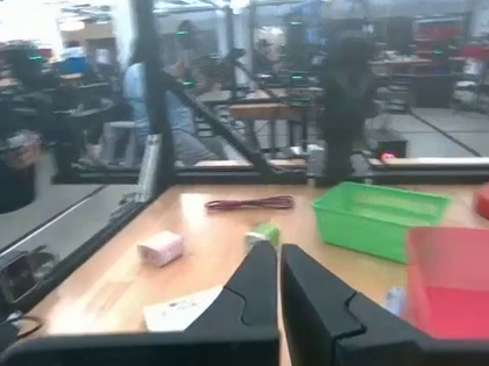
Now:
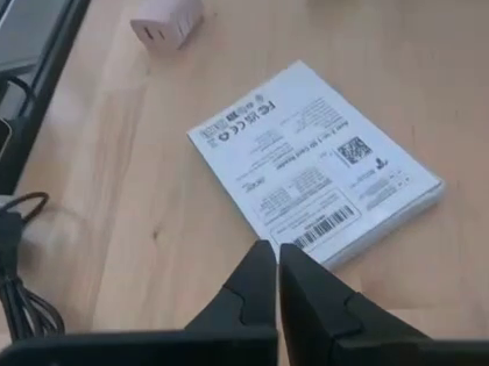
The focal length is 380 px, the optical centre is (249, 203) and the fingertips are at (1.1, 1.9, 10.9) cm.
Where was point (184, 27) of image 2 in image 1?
[169, 256]
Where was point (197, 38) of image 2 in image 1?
[173, 264]
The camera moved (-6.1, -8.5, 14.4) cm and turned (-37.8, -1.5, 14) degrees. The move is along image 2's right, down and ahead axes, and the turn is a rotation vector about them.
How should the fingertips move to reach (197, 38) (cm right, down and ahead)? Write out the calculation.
Match in image 1: (173, 264)
Lens distortion: small
Corrected for the turn = (173, 264) rotated by (37.8, 1.5, -14) degrees = (161, 17)
Shift in x = 161 − 197 = -36 px
Pixels from centre = 161 − 249 = -88 px
Depth = (focal length × move right − pixels from centre × move ahead) / shift = (380 × (-6.1) − (-88) × 14.4) / (-36) = (-2318 − (-1267.2)) / (-36) = -1050.8 / (-36) = 29.2 cm
Right of the camera = (x − centre x) × depth / focal length = (197 − 249) × 29.2 / 380 = -4.0 cm
Down from the camera = (y − centre y) × depth / focal length = (38 − 203) × 29.2 / 380 = -12.7 cm
From the fingertips = (right, down, depth) − fingertips = (-4.0, -12.7, 29.2) − (1.1, 1.9, 10.9) = (-5.1, -14.6, 18.3) cm
Is that point where the fingertips would close? no
